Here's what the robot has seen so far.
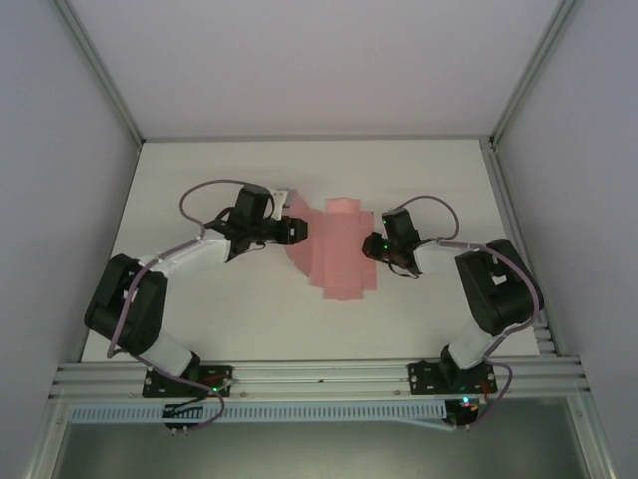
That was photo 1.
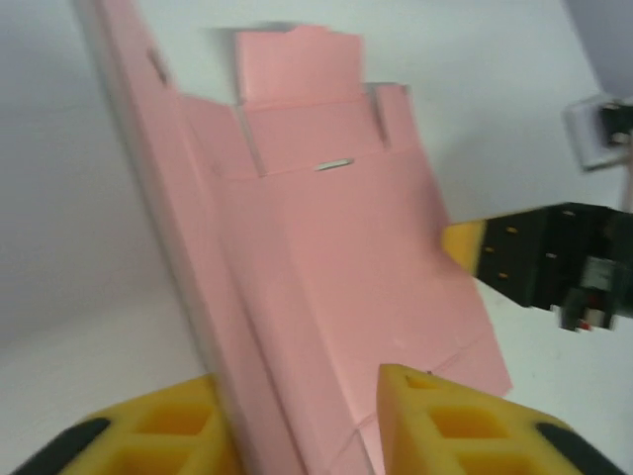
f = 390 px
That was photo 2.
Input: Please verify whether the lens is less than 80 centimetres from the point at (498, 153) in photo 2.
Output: yep
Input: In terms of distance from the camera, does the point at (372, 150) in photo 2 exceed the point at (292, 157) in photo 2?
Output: yep
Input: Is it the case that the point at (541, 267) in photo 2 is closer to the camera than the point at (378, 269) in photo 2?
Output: yep
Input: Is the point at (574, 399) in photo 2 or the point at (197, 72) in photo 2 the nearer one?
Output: the point at (197, 72) in photo 2
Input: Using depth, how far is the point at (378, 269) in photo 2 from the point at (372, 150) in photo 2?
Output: around 8.2 centimetres
